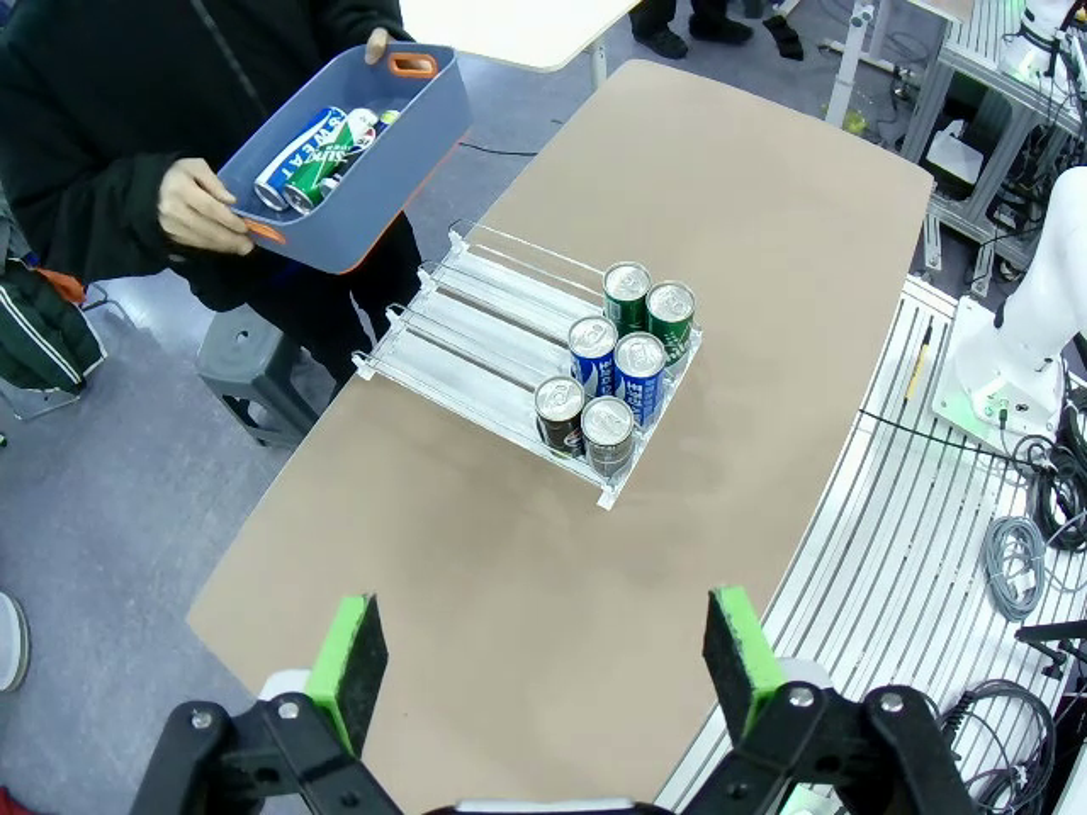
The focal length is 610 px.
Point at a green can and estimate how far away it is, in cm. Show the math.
Location: (670, 301)
Edges: (647, 324), (692, 324)
Size in pixels = 692 − 647 = 45 px
Real size ≈ 4.6 cm
Depth = focal length × real size / size in pixels = 610 × 4.6 / 45 = 62.4 cm
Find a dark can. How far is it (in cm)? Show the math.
Location: (561, 398)
Edges: (537, 416), (580, 416)
Size in pixels = 580 − 537 = 43 px
Real size ≈ 4.2 cm
Depth = focal length × real size / size in pixels = 610 × 4.2 / 43 = 59.6 cm
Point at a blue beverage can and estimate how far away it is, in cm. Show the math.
Location: (639, 352)
Edges: (617, 379), (663, 379)
Size in pixels = 663 − 617 = 46 px
Real size ≈ 4.6 cm
Depth = focal length × real size / size in pixels = 610 × 4.6 / 46 = 61.0 cm
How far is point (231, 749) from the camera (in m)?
0.083
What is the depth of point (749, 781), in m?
0.075
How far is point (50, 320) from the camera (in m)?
1.644
